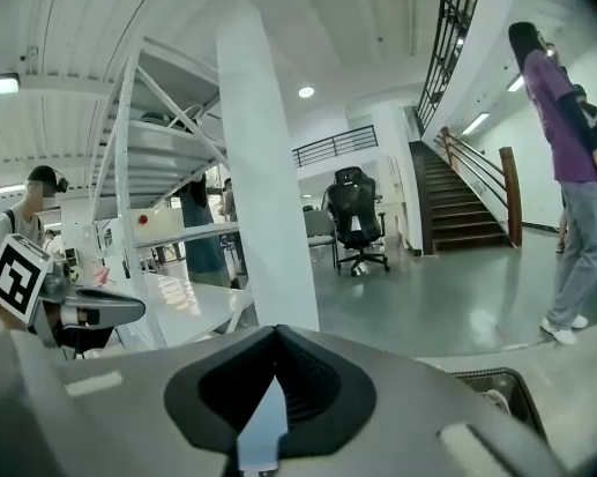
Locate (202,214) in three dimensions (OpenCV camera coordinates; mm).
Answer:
(-770, -202, 1298)

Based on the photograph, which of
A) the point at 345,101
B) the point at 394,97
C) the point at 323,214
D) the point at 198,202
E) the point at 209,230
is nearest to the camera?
the point at 209,230

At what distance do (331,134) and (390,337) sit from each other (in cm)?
638.7

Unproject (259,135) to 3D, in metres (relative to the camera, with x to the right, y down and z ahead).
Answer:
(-0.157, -0.432, 0.669)

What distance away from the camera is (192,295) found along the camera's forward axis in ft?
3.16

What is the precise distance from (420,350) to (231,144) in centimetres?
131.6

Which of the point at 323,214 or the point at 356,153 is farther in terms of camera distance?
the point at 356,153

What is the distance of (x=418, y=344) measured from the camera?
0.72 meters

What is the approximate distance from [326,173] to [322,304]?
552.5cm

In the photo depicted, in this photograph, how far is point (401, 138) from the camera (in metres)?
1.93

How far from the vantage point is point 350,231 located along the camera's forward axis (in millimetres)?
1804

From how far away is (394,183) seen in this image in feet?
8.20

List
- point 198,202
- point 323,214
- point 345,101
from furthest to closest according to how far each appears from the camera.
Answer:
1. point 345,101
2. point 323,214
3. point 198,202

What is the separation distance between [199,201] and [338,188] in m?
1.33

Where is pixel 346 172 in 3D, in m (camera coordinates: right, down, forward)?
(0.498, -0.669, 1.730)

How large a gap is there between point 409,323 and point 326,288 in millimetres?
847

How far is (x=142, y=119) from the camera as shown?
0.59 meters

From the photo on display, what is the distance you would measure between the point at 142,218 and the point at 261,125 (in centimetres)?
58.9

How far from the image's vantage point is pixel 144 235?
0.49 m

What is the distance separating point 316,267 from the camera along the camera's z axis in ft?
7.69

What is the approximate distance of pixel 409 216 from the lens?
2192mm

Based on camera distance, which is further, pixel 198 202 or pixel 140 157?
pixel 198 202
